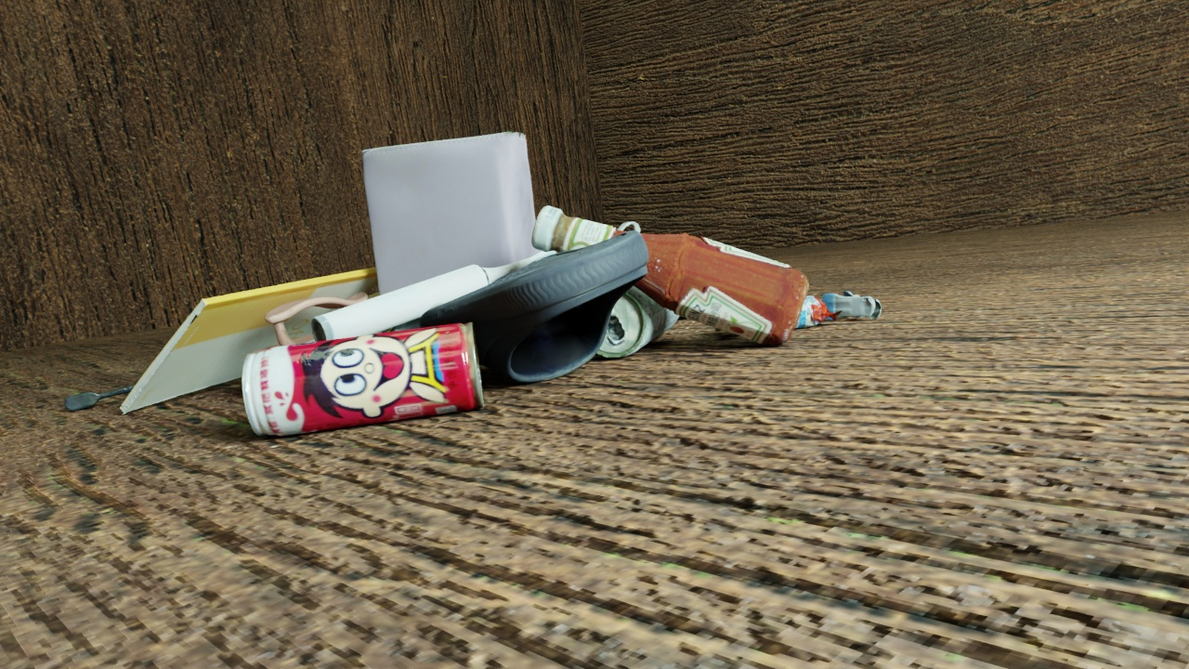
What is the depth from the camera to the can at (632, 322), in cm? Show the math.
Opposite edges: (645, 293), (603, 358)
Physical size across the line of sight: about 6.6 cm
Size in pixels = sqrt((645 - 603)^2 + (358 - 293)^2) = 77 px
Focal length: about 850 px
Distance from the camera = focal length * physical size / size in pixels = 850 * 6.6 / 77 = 72.9 cm
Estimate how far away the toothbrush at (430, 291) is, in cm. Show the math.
Opposite edges: (312, 332), (552, 252)
Physical size across the line of sight: about 19.9 cm
Size in pixels = sqrt((552 - 312)^2 + (332 - 252)^2) = 253 px
Distance from the camera = focal length * physical size / size in pixels = 850 * 19.9 / 253 = 66.9 cm
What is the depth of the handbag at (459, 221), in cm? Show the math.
Opposite edges: (370, 221), (534, 200)
Physical size across the line of sight: about 15.0 cm
Size in pixels = sqrt((534 - 370)^2 + (221 - 200)^2) = 165 px
Distance from the camera = focal length * physical size / size in pixels = 850 * 15.0 / 165 = 77.3 cm
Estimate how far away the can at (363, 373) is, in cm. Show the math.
Opposite edges: (242, 396), (479, 364)
Physical size across the line of sight: about 14.2 cm
Size in pixels = sqrt((479 - 242)^2 + (396 - 364)^2) = 239 px
Distance from the camera = focal length * physical size / size in pixels = 850 * 14.2 / 239 = 50.5 cm
